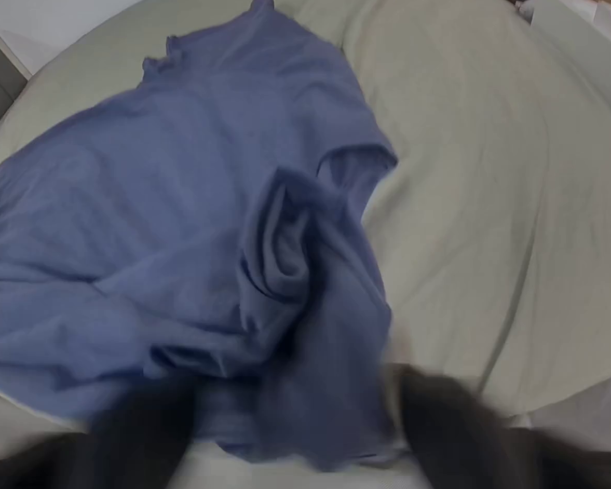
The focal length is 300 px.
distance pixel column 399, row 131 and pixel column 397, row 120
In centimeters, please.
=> 1.1cm
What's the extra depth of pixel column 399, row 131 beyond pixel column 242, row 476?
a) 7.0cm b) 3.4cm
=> a
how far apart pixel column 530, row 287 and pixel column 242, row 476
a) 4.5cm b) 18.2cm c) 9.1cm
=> b
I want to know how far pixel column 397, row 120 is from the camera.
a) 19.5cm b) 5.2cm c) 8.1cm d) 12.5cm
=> a
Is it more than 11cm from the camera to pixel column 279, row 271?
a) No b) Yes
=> b
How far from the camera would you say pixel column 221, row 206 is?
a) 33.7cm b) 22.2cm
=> b
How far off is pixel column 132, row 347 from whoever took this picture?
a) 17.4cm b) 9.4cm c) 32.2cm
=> a
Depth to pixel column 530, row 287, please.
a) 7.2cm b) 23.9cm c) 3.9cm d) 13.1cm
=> d
